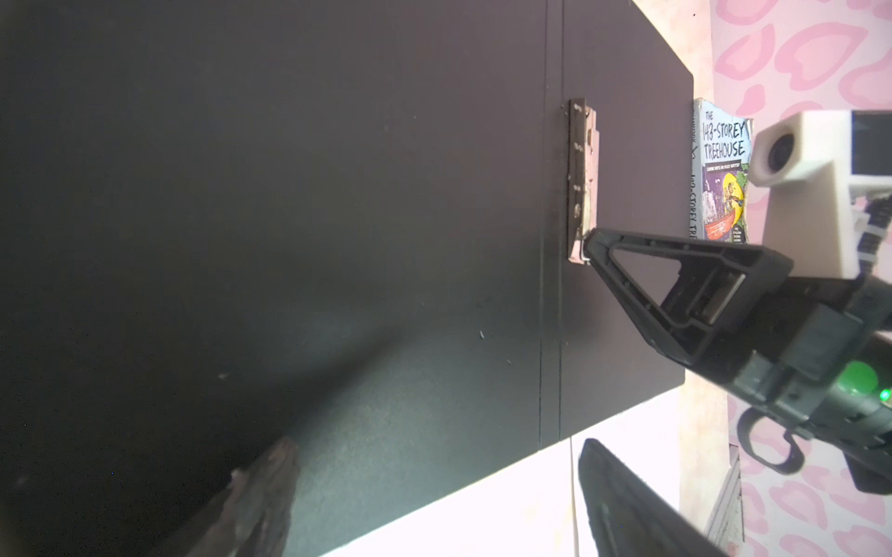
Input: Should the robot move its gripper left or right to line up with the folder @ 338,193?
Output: left
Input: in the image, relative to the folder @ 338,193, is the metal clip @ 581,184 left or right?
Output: right
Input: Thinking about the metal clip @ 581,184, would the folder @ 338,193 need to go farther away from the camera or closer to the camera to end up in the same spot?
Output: farther
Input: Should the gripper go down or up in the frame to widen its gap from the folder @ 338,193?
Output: down
